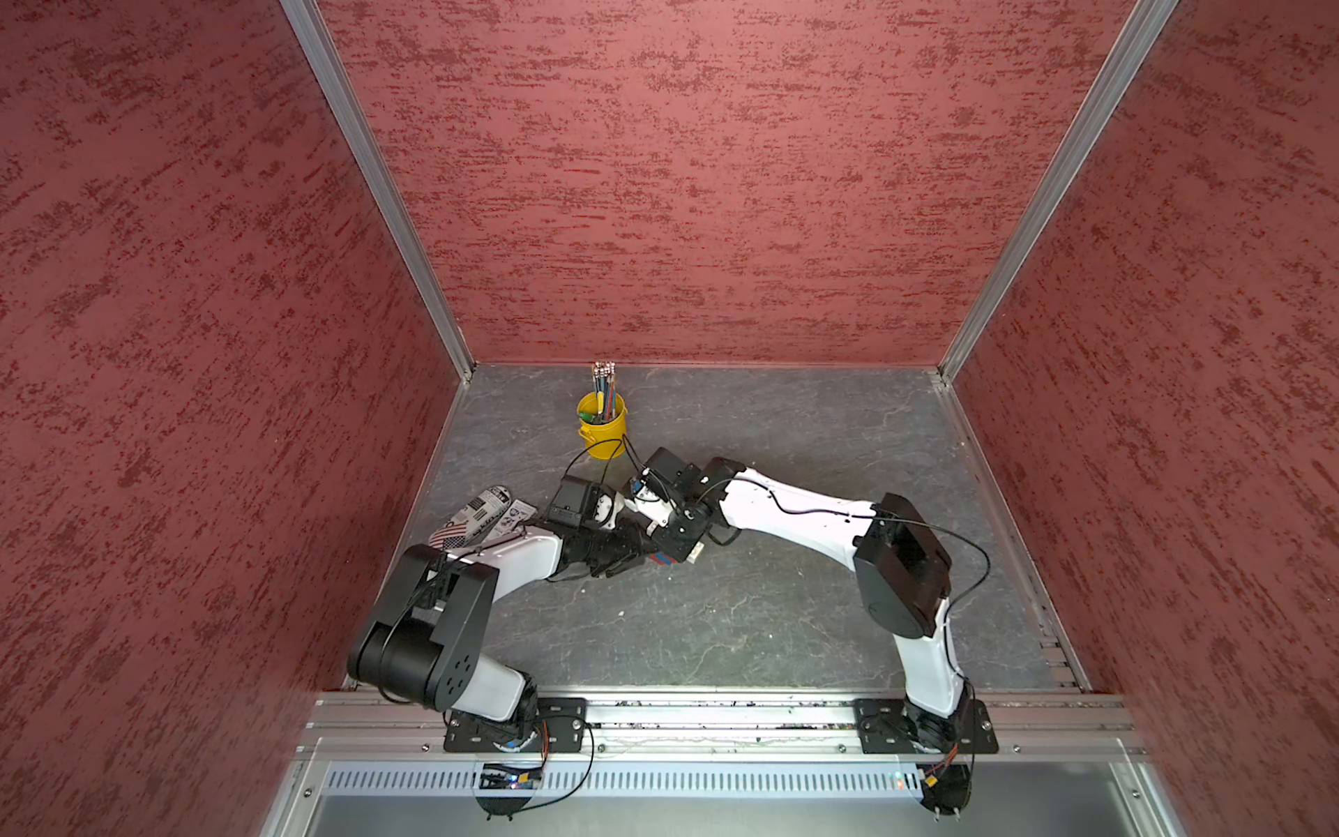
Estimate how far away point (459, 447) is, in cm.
108.3
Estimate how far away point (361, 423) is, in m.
0.878
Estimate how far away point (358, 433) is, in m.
0.867
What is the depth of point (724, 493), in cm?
62.1
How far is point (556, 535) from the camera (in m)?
0.662
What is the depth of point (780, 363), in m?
1.263
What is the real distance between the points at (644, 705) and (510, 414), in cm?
66.6
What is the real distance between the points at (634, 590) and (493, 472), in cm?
39.2
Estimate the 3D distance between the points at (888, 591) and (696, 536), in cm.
32.3
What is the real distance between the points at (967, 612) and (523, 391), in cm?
100.6
